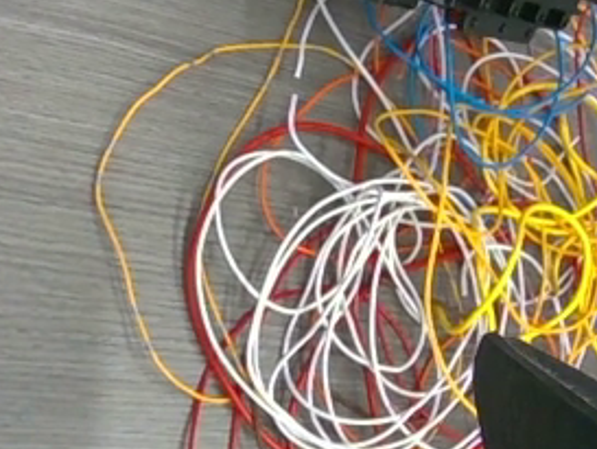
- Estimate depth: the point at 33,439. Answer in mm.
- Somewhere near 272 mm.
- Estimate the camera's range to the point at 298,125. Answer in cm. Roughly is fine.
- It's roughly 35 cm from the lens.
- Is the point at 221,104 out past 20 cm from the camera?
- yes
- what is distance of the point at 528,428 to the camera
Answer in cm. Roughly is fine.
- 13 cm, roughly.
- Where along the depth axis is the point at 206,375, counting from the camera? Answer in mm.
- Maybe 307 mm.
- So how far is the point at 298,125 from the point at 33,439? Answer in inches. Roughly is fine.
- It's about 6 in.
